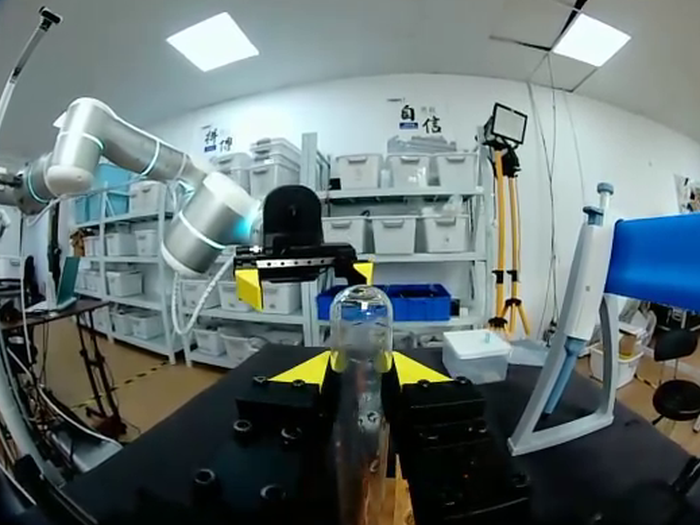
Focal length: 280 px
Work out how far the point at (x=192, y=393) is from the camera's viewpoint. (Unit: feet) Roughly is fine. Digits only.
5
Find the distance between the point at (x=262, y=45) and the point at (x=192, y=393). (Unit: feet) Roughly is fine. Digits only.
9
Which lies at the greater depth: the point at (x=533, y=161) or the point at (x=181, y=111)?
point at (x=181, y=111)
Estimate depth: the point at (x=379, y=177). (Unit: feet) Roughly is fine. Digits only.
6
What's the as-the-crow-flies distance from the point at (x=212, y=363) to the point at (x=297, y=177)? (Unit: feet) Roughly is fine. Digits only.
5
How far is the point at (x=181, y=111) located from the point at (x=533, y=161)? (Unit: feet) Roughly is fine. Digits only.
12
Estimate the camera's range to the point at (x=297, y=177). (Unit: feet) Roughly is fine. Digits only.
7
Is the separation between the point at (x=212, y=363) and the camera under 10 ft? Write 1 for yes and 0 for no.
1
